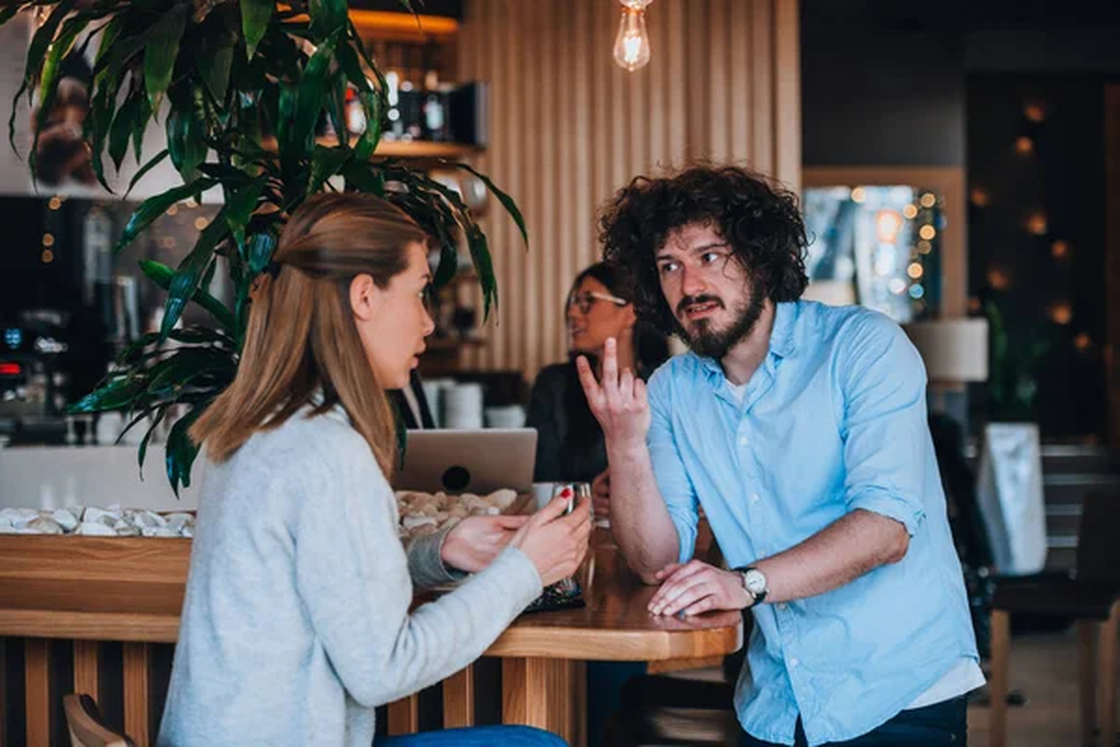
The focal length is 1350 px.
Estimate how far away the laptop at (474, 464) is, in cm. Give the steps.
Opposite edges: (400, 463), (535, 460)
Real size ≈ 30.2 cm
Size in pixels = √((535 − 400)² + (463 − 460)²) = 135 px
Depth = focal length × real size / size in pixels = 1350 × 30.2 / 135 = 302.0 cm
